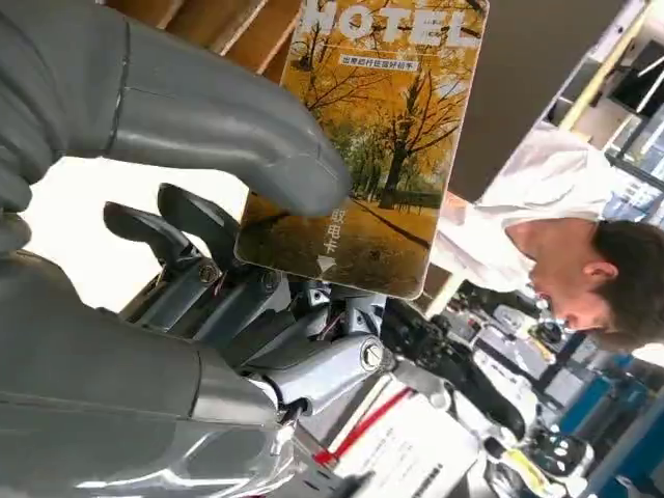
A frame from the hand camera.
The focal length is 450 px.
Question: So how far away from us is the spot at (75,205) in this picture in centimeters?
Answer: 36.0 centimetres.

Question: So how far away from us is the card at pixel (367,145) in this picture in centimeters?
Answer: 12.0 centimetres.

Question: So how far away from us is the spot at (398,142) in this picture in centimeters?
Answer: 11.8 centimetres.

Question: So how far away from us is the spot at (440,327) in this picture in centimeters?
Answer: 224.7 centimetres.

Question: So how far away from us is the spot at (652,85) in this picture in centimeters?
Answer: 271.7 centimetres.

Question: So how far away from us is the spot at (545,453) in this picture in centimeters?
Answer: 195.3 centimetres.

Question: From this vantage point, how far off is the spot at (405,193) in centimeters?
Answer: 11.8 centimetres.

